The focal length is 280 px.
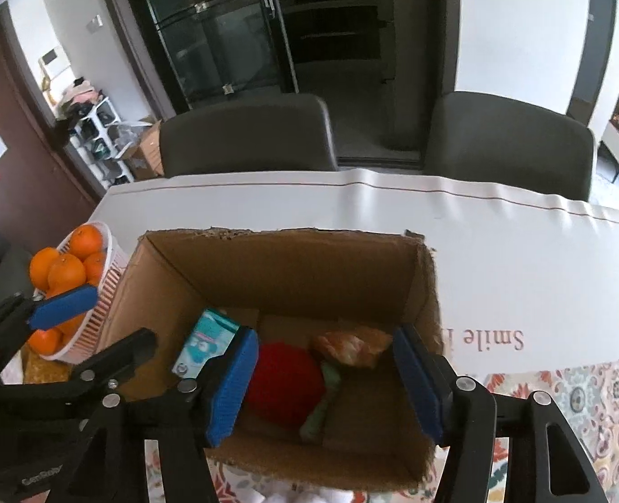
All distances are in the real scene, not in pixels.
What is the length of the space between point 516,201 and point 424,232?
18.0cm

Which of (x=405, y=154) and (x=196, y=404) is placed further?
(x=405, y=154)

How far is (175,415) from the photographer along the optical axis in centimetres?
6.4

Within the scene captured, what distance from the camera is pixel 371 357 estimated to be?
22.2cm

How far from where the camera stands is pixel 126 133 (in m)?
1.27

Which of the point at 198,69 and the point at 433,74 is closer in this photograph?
the point at 433,74

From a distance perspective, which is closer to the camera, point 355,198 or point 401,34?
point 355,198

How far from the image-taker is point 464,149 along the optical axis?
393 mm

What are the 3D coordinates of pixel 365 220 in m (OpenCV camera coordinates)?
(0.076, -0.042, 0.375)

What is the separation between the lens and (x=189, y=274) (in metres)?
0.26

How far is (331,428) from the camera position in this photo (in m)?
0.22

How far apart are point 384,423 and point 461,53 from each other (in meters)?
1.22

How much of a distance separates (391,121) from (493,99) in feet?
3.79

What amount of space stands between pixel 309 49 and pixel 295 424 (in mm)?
3193

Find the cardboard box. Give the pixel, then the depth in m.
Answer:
[276,263], 0.214 m

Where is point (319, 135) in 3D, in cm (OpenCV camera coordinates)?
(1.4, -18.7, 41.9)

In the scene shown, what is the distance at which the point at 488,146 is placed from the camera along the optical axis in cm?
37.8

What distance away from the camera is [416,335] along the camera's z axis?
0.10 metres
